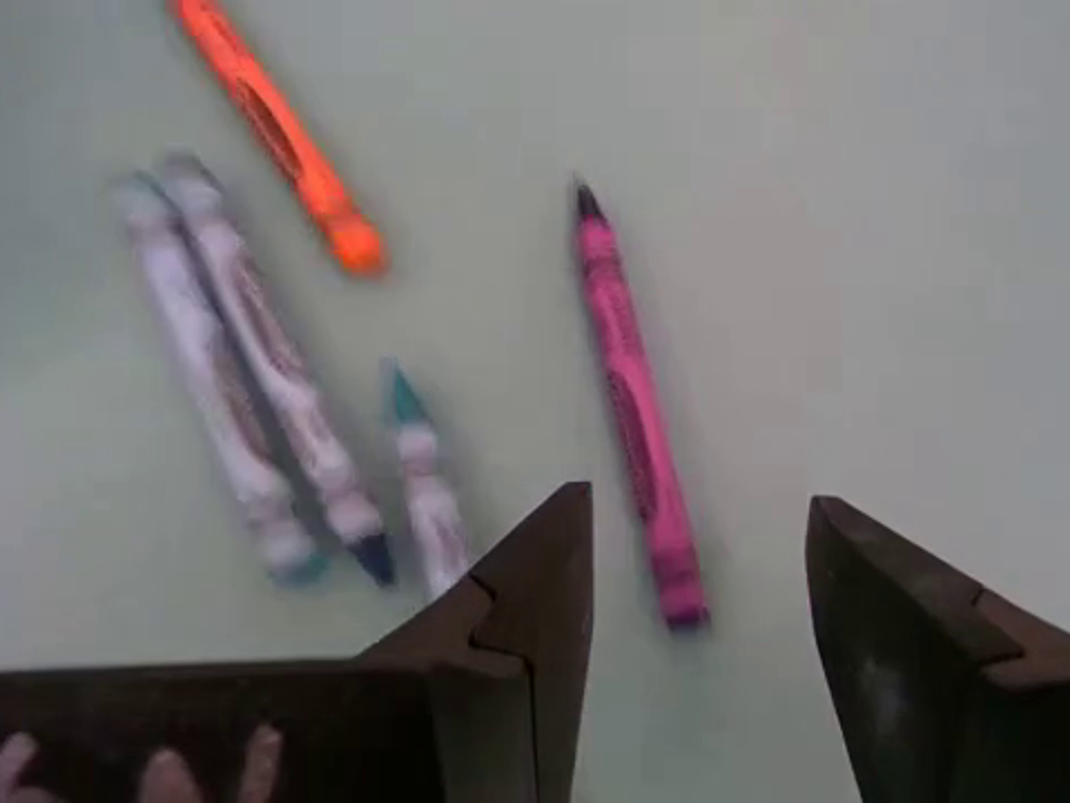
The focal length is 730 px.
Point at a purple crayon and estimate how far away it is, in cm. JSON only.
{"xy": [634, 413], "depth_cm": 14.1}
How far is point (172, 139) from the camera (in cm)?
14.9
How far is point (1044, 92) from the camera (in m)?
0.179
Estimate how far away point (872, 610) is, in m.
0.083
